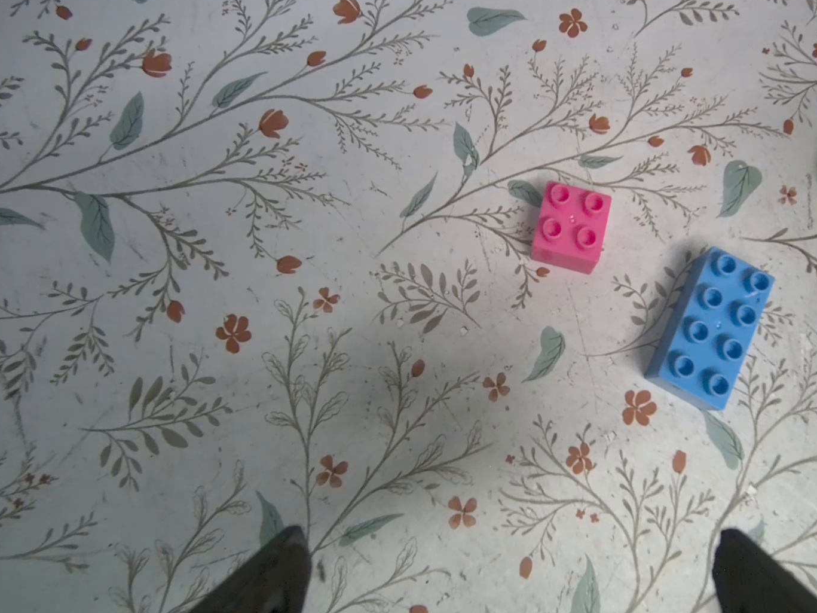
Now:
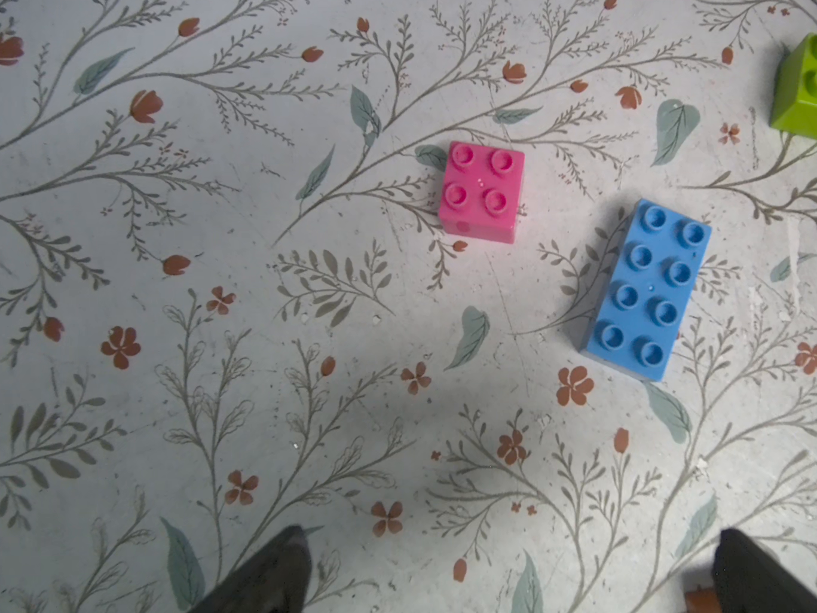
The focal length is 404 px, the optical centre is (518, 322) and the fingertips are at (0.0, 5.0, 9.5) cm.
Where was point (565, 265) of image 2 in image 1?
[635, 298]
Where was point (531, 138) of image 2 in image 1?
[611, 182]
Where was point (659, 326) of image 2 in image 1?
[726, 360]
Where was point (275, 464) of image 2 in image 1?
[364, 453]
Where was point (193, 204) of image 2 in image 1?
[308, 212]
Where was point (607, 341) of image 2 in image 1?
[679, 369]
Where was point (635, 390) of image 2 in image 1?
[693, 416]
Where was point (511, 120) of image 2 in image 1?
[594, 165]
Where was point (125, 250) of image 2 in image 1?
[245, 247]
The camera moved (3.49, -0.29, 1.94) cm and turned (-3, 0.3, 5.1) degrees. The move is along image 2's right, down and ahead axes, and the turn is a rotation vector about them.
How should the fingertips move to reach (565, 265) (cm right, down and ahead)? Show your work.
Match in image 1: (635, 298)
Lens distortion: small
Corrected for the turn = (635, 298) rotated by (3, -0.3, -5.1) degrees = (630, 266)
Shift in x = 630 - 565 = 65 px
Pixels from centre = 630 - 518 = 112 px
Depth = (focal length * move right - pixels from centre * move ahead) / shift = (404 * 3.49 - 112 * 1.94) / 65 = (1409.96 - 217.28) / 65 = 1192.68 / 65 = 18.3 cm
Right of the camera ~ 2.1 cm
Down from the camera ~ -2.4 cm
Offset = (right, down, depth) - fingertips = (2.1, -2.4, 18.3) - (0.0, 5.0, 9.5) = (2.1, -7.4, 8.8) cm
Would the fingertips close on that exact spot? no
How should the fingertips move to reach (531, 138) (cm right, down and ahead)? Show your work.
Match in image 1: (611, 182)
Lens distortion: small
Corrected for the turn = (611, 182) rotated by (3, -0.3, -5.1) degrees = (597, 150)
Shift in x = 597 - 531 = 66 px
Pixels from centre = 597 - 518 = 79 px
Depth = (focal length * move right - pixels from centre * move ahead) / shift = (404 * 3.49 - 79 * 1.94) / 66 = (1409.96 - 153.26) / 66 = 1256.7 / 66 = 19.0 cm
Right of the camera ~ 0.6 cm
Down from the camera ~ -8.2 cm
Offset = (right, down, depth) - fingertips = (0.6, -8.2, 19.0) - (0.0, 5.0, 9.5) = (0.6, -13.2, 9.5) cm
Would the fingertips close on that exact spot? no
